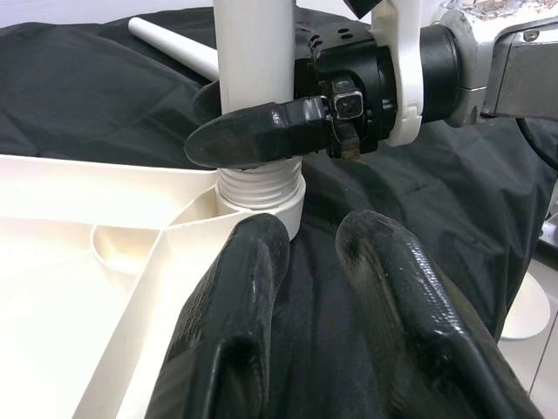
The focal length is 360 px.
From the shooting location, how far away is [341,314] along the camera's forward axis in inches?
7.93

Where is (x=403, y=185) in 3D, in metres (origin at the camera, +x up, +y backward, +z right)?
(0.018, -0.286, 0.097)

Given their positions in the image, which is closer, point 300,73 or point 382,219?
point 382,219

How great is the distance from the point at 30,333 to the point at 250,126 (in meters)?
0.153

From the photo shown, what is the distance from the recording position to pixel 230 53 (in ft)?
0.524

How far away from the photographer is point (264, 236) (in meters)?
0.083

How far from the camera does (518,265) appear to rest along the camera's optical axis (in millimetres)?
247

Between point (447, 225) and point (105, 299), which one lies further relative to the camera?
point (447, 225)

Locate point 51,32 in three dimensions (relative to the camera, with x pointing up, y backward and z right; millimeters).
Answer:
(224, -451, -298)

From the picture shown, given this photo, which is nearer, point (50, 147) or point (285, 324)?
point (285, 324)

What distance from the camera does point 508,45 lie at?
0.500 ft

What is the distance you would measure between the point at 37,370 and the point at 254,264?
15.8 centimetres

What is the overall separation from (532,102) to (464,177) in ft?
0.461

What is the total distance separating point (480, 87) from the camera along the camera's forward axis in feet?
0.525

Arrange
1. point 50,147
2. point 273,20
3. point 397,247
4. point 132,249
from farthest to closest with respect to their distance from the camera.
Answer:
1. point 50,147
2. point 132,249
3. point 273,20
4. point 397,247

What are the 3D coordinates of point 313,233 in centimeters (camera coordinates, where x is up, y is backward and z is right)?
(-1.8, -24.5, 2.1)

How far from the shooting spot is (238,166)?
0.172 m

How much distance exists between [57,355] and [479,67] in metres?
0.236

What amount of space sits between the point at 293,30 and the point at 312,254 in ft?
0.434

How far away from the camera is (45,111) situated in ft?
1.154

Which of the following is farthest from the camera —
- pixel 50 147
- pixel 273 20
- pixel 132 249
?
pixel 50 147

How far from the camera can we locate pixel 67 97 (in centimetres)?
36.8

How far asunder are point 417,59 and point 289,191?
9.3cm
